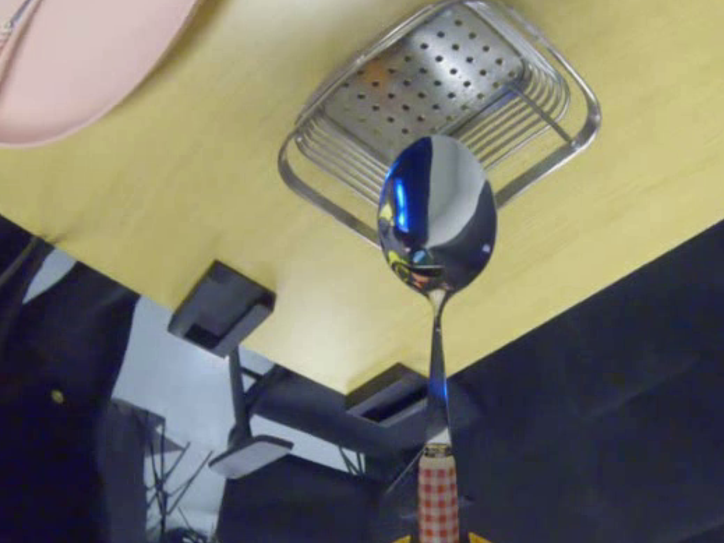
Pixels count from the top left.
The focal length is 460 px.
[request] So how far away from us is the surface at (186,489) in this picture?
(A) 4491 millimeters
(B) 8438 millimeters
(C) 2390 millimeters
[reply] (C)
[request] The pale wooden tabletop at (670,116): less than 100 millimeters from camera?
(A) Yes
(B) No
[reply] (B)
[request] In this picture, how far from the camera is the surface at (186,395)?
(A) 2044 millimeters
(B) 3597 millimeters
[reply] (A)
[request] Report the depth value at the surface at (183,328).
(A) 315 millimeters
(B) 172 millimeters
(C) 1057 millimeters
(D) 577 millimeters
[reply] (A)
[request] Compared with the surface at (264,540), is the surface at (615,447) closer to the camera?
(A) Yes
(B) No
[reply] (A)
